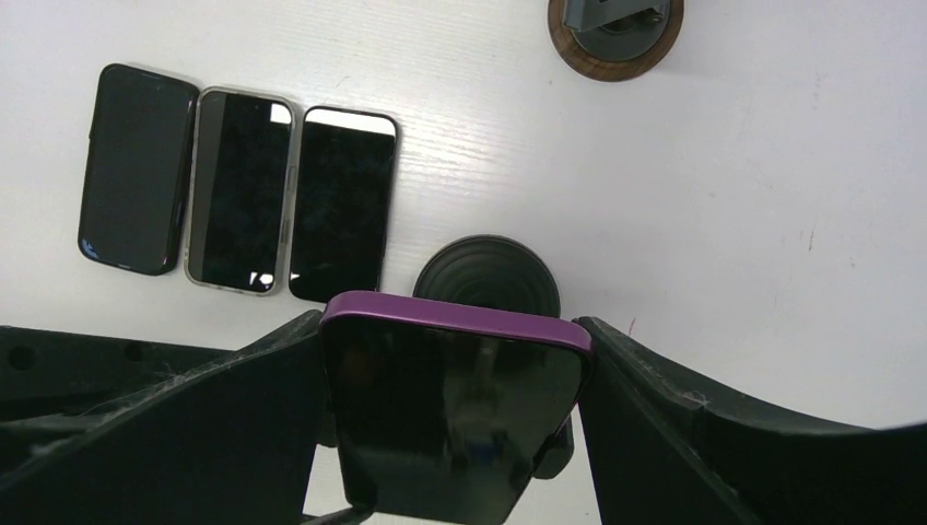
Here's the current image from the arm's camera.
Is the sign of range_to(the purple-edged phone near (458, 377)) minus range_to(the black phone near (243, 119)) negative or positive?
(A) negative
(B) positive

A

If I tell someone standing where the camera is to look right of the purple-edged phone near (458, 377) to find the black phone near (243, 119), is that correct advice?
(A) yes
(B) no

B

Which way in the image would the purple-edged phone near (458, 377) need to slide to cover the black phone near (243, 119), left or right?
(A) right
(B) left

B

